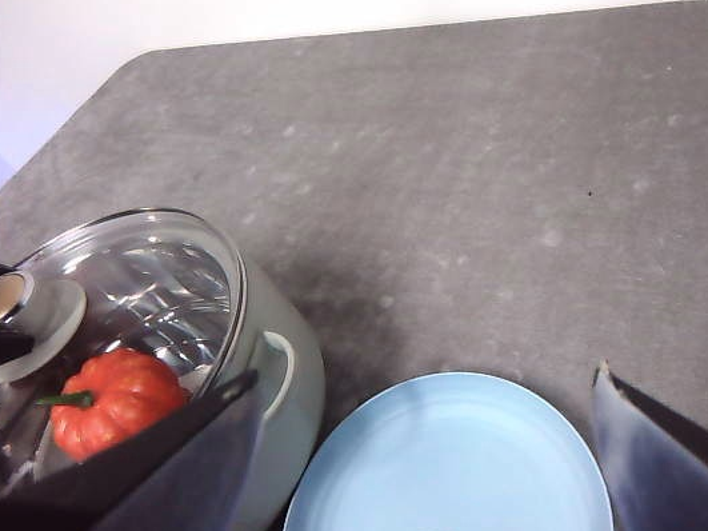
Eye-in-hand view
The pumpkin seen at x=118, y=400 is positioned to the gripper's left.
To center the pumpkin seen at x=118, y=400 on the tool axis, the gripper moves 0.197 m to the left and 0.145 m down.
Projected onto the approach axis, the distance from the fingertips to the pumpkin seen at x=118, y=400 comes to 0.213 m.
